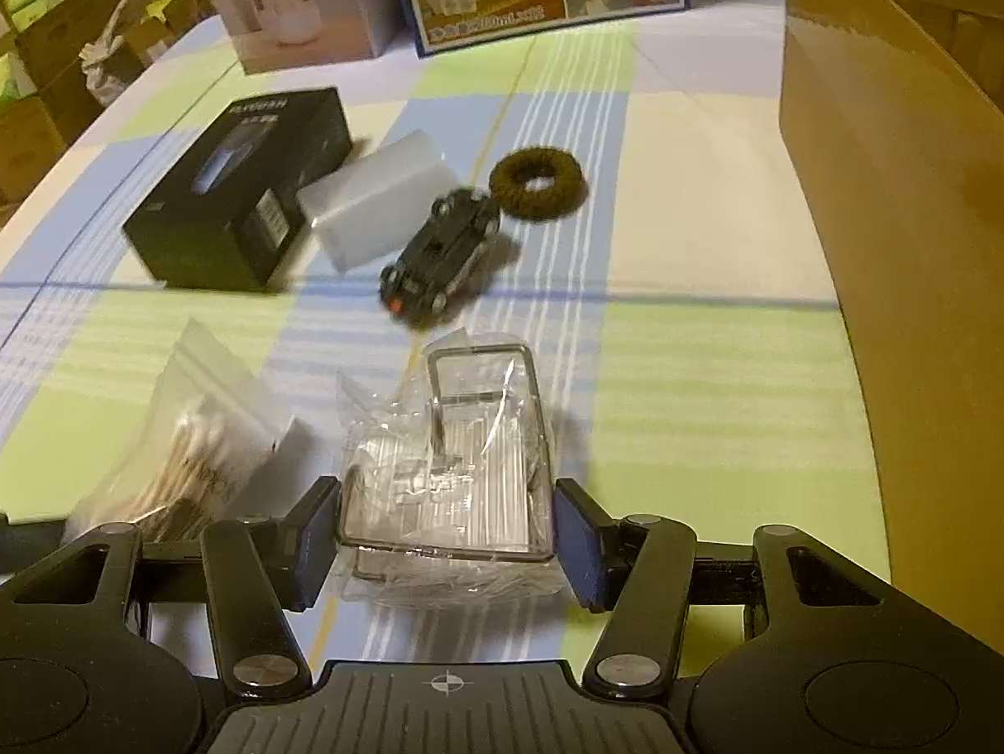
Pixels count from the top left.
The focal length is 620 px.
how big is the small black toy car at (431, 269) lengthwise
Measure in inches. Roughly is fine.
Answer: 3 in.
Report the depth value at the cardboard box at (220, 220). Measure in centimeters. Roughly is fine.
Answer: 27 cm.
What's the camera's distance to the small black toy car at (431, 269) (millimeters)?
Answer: 260 mm.
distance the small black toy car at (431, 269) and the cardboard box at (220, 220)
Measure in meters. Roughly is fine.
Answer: 0.10 m.
